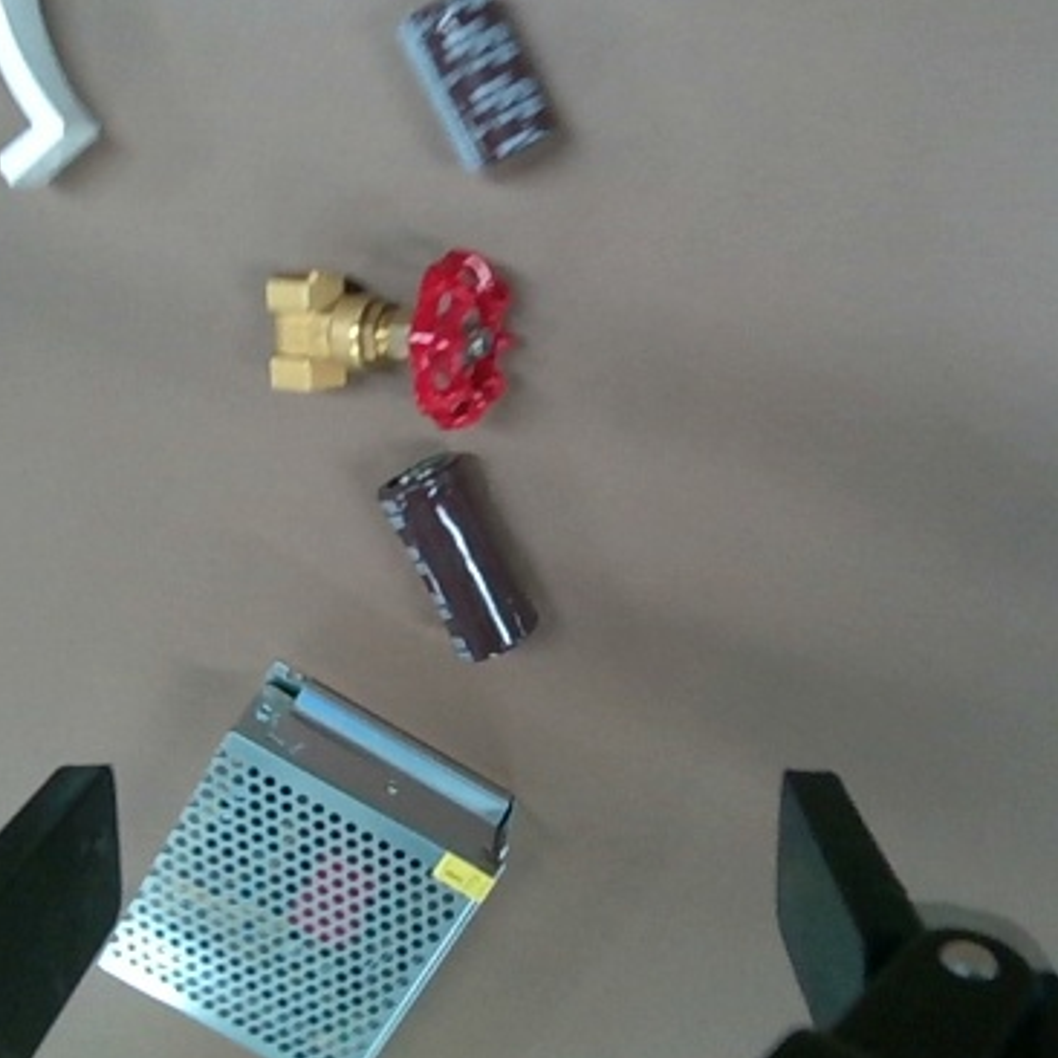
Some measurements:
**Question:** Taking x to grow rightward, would the offset dx = x_centre - x_object for the brass valve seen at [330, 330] be negative or positive?
**Answer:** positive

**Question:** Suppose a robot must pull the brass valve, not push it, so it ends up further off-centre in the image. Which side of the brass valve should the gripper hold, right or left?
**Answer:** left

